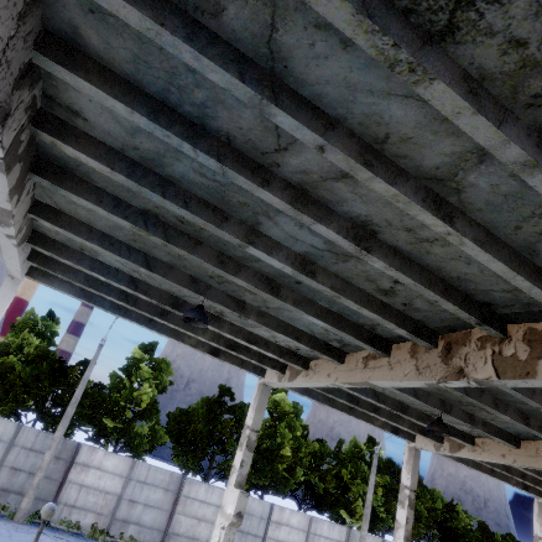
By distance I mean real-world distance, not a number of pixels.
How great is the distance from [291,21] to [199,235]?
3.64m

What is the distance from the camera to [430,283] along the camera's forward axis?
17.6ft

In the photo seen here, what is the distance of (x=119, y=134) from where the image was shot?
454 centimetres

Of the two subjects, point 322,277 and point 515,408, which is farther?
point 515,408

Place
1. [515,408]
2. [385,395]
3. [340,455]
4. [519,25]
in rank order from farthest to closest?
[340,455] > [385,395] > [515,408] > [519,25]

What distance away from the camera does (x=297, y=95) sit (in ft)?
11.1

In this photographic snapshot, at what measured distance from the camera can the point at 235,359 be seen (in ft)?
35.7

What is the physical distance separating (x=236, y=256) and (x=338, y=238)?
6.67 ft

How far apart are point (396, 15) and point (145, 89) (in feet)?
8.05

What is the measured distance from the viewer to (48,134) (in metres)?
4.40

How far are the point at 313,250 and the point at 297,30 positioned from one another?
125 inches

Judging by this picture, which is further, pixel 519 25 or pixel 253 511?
pixel 253 511

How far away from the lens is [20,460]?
18.0 m

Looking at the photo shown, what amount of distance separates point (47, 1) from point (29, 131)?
1587mm

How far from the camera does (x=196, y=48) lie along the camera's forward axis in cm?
295

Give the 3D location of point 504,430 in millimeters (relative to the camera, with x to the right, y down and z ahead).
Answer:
(5947, 4094, 10689)

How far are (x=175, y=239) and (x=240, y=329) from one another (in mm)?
3581

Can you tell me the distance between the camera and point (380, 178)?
365 cm

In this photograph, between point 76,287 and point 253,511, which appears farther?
point 253,511

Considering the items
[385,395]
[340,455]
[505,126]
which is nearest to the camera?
[505,126]

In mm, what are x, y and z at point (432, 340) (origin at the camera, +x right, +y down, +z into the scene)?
(2642, 1159, 6791)

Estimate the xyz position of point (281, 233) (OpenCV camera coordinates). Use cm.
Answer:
(13, -52, 550)

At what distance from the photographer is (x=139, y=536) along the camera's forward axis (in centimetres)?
1995
